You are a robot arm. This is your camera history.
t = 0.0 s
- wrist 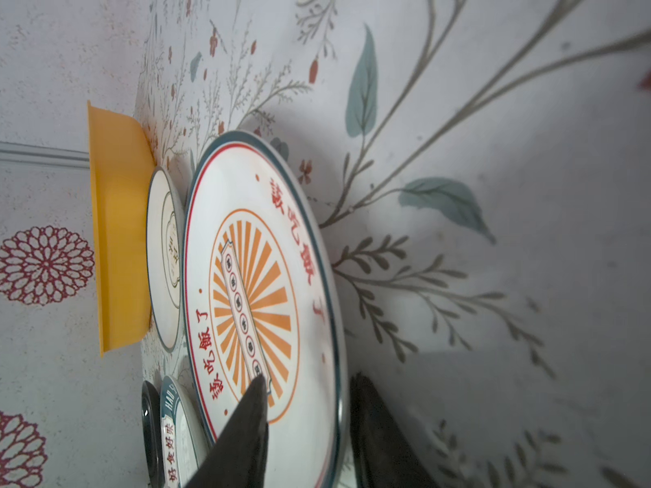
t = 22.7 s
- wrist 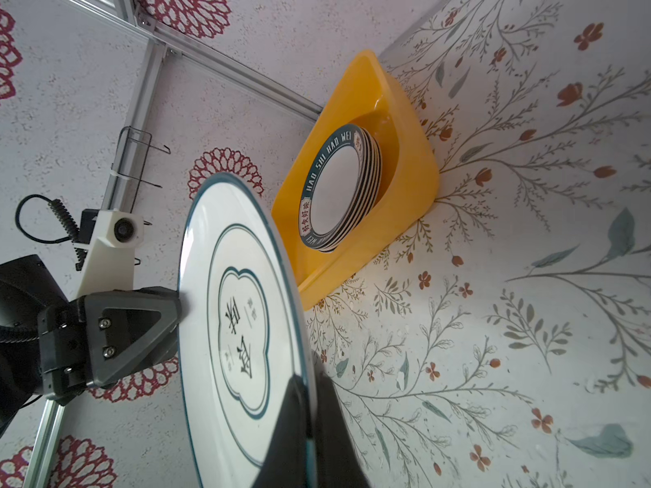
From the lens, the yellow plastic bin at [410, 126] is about 27.0cm away.
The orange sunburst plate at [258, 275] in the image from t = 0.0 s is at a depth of 14.4cm.
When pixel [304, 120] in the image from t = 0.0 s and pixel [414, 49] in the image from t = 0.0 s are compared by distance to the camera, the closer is pixel [414, 49] in the image from t = 0.0 s.
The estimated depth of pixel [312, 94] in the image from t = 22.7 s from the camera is 65.5cm.
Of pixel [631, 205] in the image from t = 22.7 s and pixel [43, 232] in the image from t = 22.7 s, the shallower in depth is pixel [631, 205] in the image from t = 22.7 s.
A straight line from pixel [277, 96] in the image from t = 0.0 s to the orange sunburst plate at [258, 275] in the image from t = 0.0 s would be 8.5cm long.
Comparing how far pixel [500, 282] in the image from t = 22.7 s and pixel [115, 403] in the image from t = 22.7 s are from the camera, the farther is pixel [115, 403] in the image from t = 22.7 s.
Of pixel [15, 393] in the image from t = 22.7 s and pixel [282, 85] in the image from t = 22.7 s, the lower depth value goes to pixel [15, 393] in the image from t = 22.7 s.
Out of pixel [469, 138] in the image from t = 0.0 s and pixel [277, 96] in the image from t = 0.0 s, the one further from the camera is pixel [277, 96] in the image from t = 0.0 s.
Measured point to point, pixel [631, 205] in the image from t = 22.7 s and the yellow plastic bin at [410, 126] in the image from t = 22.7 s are 16.5cm apart.
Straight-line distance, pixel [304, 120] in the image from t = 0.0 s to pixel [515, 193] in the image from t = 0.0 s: 8.4cm.
